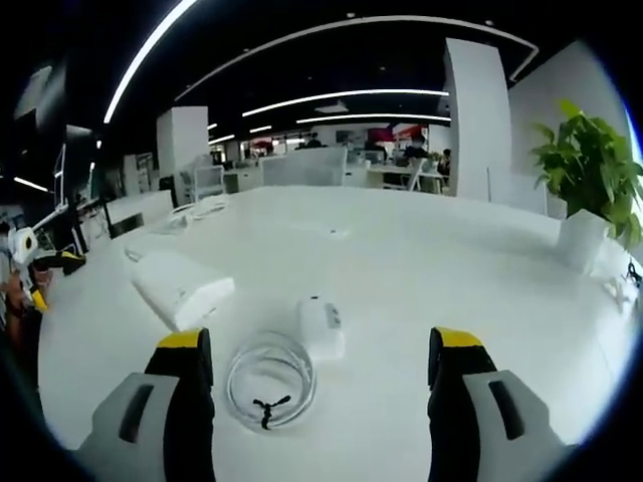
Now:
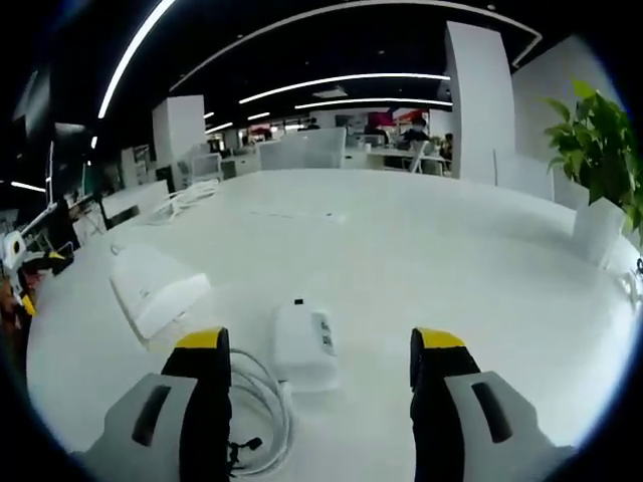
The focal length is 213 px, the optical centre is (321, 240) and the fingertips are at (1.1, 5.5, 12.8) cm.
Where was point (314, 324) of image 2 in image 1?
[327, 311]
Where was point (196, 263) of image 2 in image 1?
[218, 269]
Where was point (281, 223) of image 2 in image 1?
[294, 237]
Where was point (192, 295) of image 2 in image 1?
[220, 295]
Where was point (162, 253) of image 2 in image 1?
[188, 260]
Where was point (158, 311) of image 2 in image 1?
[192, 308]
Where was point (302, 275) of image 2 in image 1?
[314, 279]
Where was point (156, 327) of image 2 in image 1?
[189, 322]
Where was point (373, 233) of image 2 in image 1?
[374, 246]
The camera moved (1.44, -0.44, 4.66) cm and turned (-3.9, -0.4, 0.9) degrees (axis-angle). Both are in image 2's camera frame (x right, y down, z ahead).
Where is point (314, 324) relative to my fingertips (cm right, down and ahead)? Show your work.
Same point in image 1: (327, 311)
Lens distortion: small
With the camera's turn undone = (327, 311) rotated by (3.9, 0.4, -0.9) degrees = (329, 295)
Shift in y = 295 - 324 = -29 px
Pixels from centre = 295 - 240 = 55 px
Depth = (focal length * move down - pixels from centre * move ahead) / shift = (213 * (-0.44) - 55 * 4.66) / (-29) = (-93.72 - 256.3) / (-29) = -350.02 / (-29) = 12.1 cm
Right of the camera: about -0.4 cm
Down from the camera: about 5.1 cm
Offset = (right, down, depth) - fingertips = (-0.4, 5.1, 12.1) - (1.1, 5.5, 12.8) = (-1.5, -0.4, -0.7) cm
Between the fingers? yes
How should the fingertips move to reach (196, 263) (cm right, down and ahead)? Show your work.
Same point in image 1: (218, 269)
Lens distortion: too large to triangulate
Depth by eye: about 24.7 cm
Right of the camera: about -16.5 cm
Down from the camera: about 3.1 cm
Offset = (right, down, depth) - fingertips = (-16.5, 3.1, 24.7) - (1.1, 5.5, 12.8) = (-17.6, -2.4, 11.9) cm
Between the fingers? no
